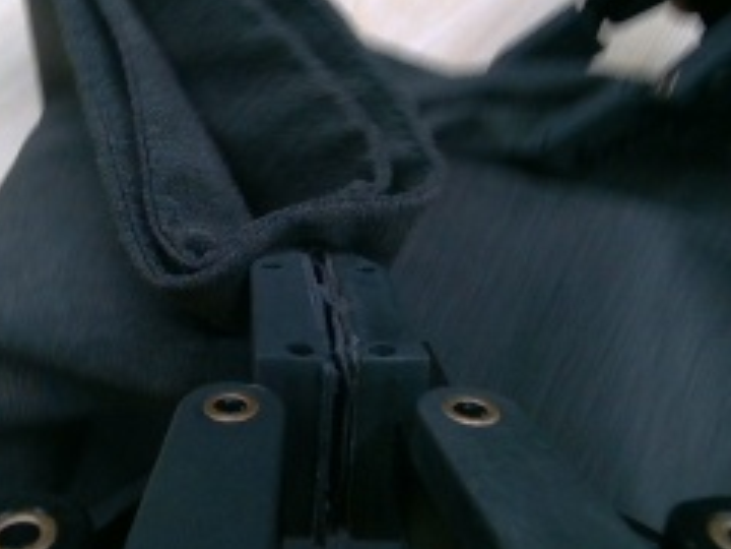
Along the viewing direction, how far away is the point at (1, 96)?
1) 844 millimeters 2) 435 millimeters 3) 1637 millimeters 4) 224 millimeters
4
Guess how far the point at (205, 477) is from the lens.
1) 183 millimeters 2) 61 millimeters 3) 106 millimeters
2
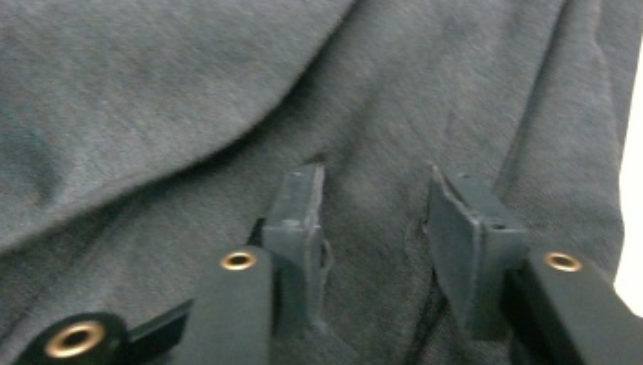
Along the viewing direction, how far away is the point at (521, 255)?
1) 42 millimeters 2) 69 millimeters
2
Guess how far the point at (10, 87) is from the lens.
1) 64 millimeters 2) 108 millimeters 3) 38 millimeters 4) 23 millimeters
2
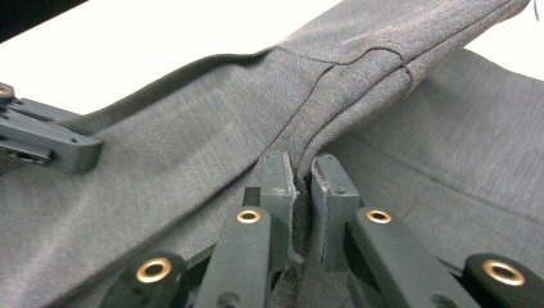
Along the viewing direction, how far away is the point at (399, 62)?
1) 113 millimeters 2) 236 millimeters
1
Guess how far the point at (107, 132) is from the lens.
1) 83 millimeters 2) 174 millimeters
2
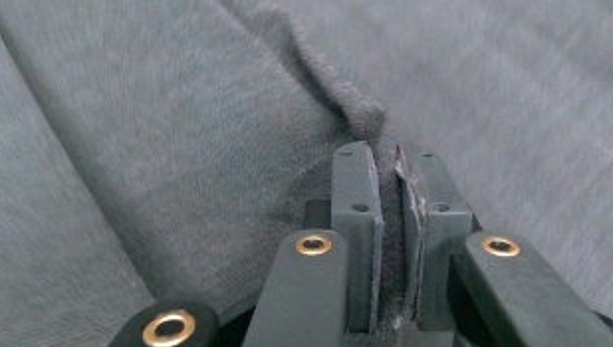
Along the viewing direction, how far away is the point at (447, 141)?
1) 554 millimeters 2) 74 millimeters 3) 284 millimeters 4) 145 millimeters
4
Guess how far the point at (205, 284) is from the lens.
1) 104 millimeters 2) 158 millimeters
1
